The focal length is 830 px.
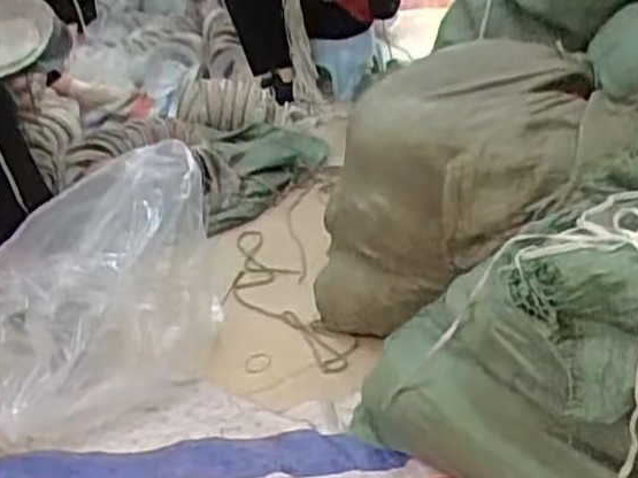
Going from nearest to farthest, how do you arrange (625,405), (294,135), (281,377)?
(625,405), (281,377), (294,135)

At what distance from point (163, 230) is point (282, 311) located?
303 mm

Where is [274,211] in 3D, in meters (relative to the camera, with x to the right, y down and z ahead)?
(-0.102, -0.061, 1.879)

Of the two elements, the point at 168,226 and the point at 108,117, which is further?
the point at 108,117

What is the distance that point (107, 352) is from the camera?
4.004ft

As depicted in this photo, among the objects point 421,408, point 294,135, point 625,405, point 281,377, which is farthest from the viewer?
point 294,135

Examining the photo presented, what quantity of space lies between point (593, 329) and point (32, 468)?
30.64 inches

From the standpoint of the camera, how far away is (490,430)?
96.9cm

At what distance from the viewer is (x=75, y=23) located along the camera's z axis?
2.663m

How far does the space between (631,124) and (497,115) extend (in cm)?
18.4

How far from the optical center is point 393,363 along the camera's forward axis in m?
1.145

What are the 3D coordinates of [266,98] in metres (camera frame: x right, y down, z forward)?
(-0.146, -0.388, 2.275)

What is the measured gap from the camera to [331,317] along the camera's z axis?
1.448 metres

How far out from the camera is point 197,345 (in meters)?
1.318

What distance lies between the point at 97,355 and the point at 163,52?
4.854 ft

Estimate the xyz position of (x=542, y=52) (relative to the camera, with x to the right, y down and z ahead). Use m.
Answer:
(0.326, -0.273, 1.222)

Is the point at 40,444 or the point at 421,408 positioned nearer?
the point at 421,408

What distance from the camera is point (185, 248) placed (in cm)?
147.4

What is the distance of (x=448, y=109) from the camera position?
1.206 m

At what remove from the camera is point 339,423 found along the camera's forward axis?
1241 millimetres

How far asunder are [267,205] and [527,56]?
818mm

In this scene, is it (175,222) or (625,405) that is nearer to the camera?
(625,405)

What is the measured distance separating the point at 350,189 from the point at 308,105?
110.6 centimetres
